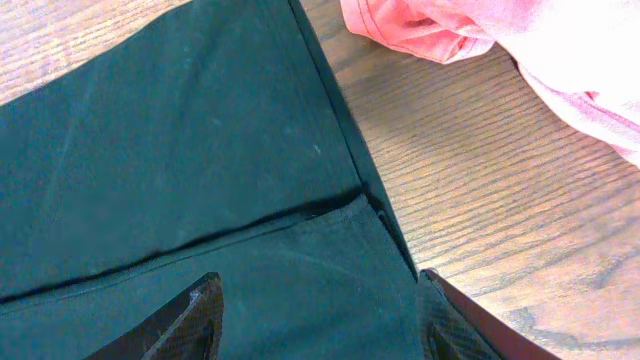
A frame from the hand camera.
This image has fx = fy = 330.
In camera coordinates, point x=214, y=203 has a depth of 243 millimetres.
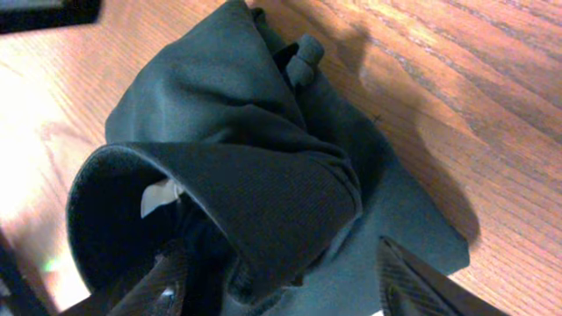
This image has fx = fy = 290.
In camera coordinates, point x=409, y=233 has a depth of 157 millimetres.
